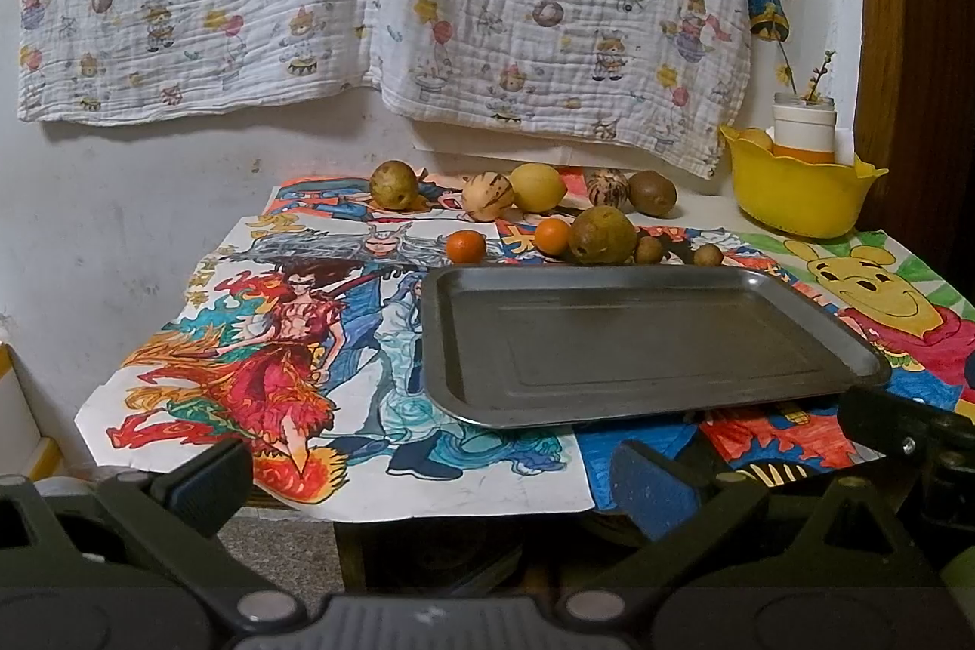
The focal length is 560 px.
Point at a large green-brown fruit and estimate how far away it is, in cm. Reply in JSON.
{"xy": [604, 235], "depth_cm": 42.7}
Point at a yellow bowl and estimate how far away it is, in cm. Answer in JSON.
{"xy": [797, 198], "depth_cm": 51.4}
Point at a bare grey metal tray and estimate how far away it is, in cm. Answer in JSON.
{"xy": [520, 344], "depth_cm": 35.4}
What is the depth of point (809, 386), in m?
0.269
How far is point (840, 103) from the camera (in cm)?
59.5
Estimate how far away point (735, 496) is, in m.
0.084
